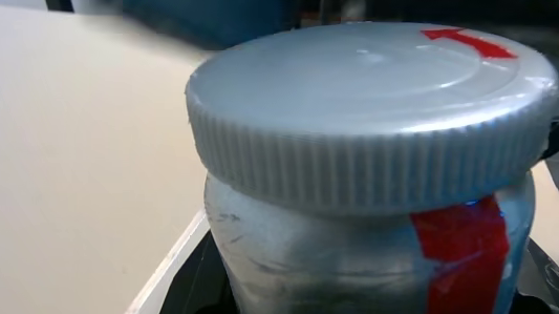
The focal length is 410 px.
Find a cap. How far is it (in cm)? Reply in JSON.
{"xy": [367, 117], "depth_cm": 5.6}
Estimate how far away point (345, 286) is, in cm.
6.5
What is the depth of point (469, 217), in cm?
6.3
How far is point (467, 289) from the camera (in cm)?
6.7
